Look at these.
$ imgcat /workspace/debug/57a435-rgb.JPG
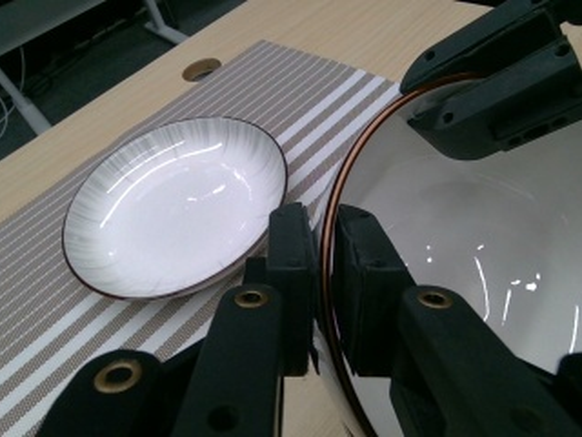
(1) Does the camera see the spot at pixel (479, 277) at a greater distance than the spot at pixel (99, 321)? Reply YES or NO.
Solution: NO.
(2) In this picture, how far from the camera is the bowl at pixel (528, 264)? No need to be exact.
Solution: ~147 mm.
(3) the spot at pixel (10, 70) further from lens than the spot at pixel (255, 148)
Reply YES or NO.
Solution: YES.
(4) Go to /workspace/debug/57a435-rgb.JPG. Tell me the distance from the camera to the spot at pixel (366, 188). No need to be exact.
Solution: ~125 mm.
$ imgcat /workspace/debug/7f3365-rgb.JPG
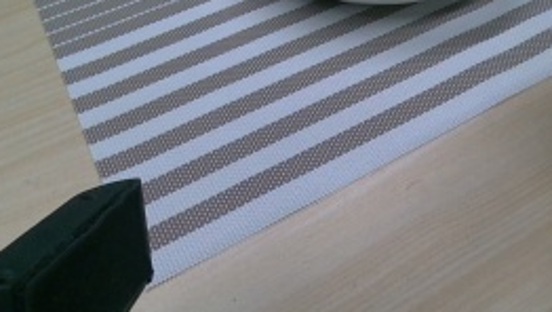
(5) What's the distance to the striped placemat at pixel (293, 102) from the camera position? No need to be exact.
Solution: ~235 mm.
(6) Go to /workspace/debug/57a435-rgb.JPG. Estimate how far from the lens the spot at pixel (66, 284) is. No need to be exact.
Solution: ~311 mm.
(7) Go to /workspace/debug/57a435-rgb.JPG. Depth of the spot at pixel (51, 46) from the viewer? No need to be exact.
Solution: ~2024 mm.
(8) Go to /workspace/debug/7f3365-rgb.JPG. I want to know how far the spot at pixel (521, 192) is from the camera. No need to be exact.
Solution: ~193 mm.
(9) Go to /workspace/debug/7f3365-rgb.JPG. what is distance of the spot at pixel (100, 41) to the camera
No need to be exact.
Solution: ~275 mm.
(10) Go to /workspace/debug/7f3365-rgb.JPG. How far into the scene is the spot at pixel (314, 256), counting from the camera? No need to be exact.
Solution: ~188 mm.
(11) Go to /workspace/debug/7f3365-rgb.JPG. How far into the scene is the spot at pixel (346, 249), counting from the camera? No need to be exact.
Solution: ~188 mm.
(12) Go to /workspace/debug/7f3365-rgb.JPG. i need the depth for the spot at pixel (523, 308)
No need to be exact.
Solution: ~166 mm.
